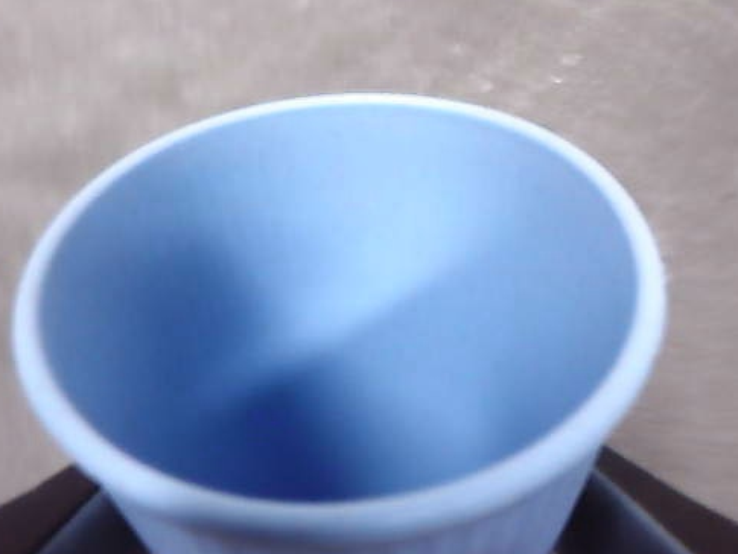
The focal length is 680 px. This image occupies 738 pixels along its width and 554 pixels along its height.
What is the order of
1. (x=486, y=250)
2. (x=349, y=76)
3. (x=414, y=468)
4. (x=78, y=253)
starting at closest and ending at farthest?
(x=78, y=253), (x=486, y=250), (x=414, y=468), (x=349, y=76)

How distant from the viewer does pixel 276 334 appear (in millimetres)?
128

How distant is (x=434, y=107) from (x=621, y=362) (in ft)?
0.175

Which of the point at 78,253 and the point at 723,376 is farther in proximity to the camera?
the point at 723,376

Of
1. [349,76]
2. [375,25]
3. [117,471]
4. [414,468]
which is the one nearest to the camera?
[117,471]

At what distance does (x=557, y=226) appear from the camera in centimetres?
9.7

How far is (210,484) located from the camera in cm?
12.3

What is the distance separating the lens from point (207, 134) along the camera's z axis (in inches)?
4.12

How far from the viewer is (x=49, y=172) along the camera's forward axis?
0.329 m

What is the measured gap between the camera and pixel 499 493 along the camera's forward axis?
0.059 meters

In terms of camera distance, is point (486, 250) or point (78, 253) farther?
point (486, 250)

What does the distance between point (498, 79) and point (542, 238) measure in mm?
332

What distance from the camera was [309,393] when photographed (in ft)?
0.446

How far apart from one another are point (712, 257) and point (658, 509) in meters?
0.250

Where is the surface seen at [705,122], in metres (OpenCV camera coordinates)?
(0.186, -0.085, 0.387)

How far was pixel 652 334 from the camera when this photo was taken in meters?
0.070

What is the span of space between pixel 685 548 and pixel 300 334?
2.85 inches

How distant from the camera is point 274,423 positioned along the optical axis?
5.32 inches

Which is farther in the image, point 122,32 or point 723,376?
point 122,32

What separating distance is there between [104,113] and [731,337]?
318 mm

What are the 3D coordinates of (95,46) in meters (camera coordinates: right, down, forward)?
(-0.163, -0.137, 0.412)

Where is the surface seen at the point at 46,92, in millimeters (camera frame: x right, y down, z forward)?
(-176, -101, 376)

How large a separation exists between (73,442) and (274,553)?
21 mm
